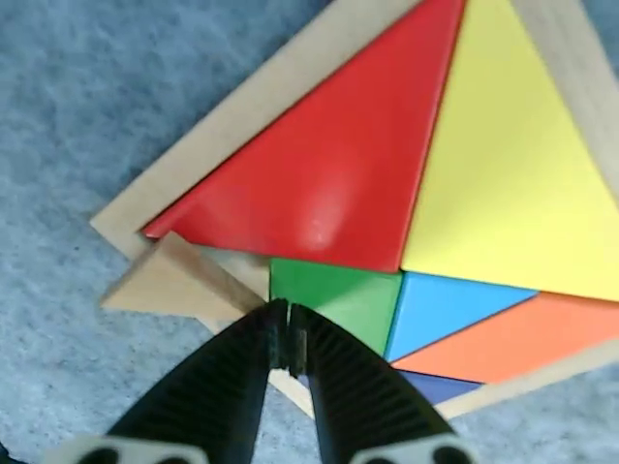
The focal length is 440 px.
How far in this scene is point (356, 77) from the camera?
0.293 feet

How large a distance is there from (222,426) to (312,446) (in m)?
0.105

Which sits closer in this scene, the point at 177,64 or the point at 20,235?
the point at 177,64

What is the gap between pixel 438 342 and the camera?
12.4 centimetres

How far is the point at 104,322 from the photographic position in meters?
0.152

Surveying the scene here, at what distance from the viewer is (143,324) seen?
15.0 cm

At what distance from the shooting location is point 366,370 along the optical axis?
0.096 metres

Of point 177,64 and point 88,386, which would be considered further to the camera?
point 88,386

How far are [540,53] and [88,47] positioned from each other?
0.098 metres

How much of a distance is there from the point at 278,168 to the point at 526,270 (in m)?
0.066

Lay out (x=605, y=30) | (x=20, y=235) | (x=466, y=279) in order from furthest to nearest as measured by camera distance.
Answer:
1. (x=20, y=235)
2. (x=466, y=279)
3. (x=605, y=30)

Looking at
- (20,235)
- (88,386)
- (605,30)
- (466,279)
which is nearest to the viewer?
(605,30)

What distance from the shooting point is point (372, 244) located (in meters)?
0.110

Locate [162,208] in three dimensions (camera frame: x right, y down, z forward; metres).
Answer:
(-0.038, -0.006, 0.114)

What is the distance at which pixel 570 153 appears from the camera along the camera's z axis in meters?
0.092

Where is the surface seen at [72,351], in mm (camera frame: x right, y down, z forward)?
(-86, 43, 162)

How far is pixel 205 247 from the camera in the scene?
0.119 meters

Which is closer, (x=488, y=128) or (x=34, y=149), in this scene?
(x=488, y=128)

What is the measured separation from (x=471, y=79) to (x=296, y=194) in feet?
0.148

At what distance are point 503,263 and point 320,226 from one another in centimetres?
4.7

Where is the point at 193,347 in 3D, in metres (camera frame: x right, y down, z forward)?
(-0.040, 0.040, 0.153)

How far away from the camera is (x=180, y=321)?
14.7 centimetres

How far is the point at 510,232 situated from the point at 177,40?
0.089 meters
